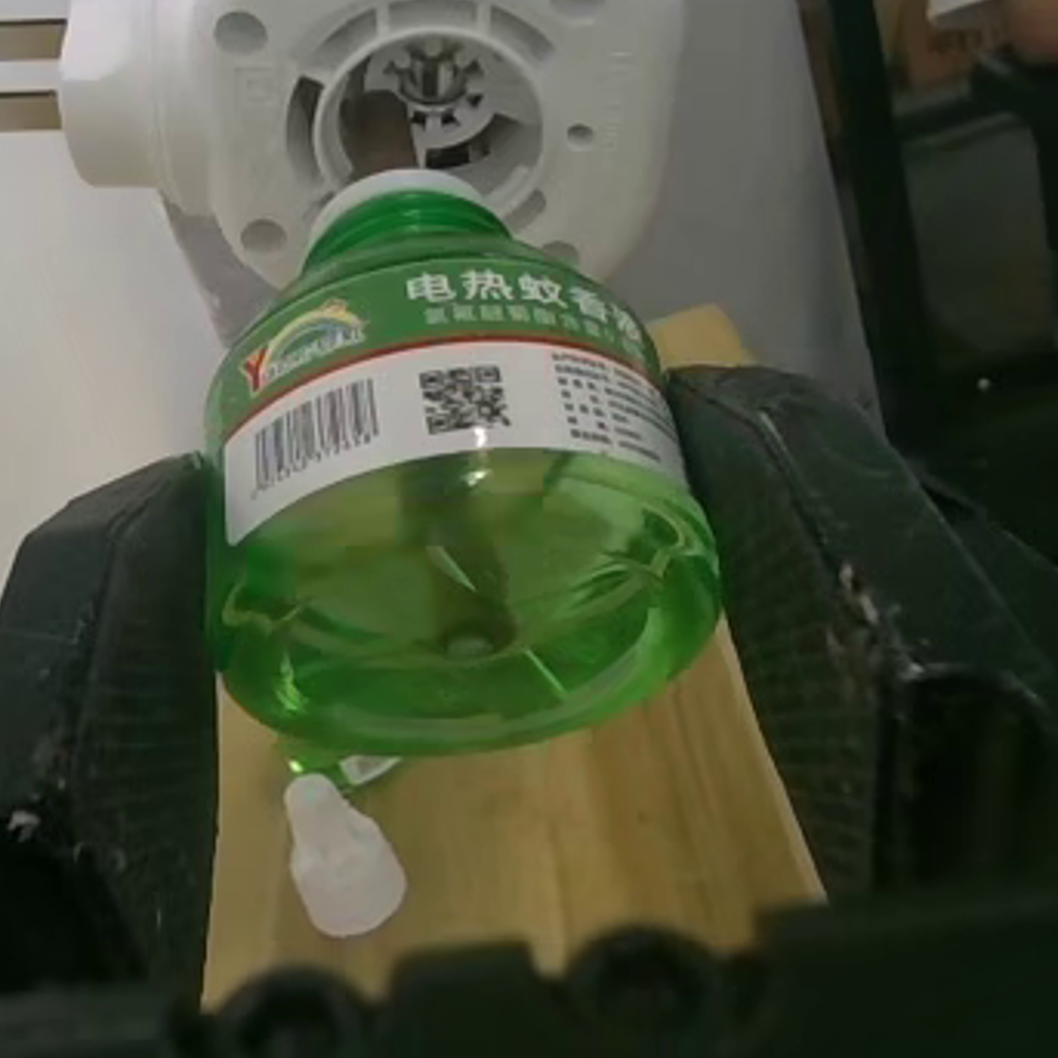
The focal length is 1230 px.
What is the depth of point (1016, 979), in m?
0.05
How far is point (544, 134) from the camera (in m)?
0.14
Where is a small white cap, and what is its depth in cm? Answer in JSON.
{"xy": [334, 859], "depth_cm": 33.0}
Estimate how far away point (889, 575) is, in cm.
6.8
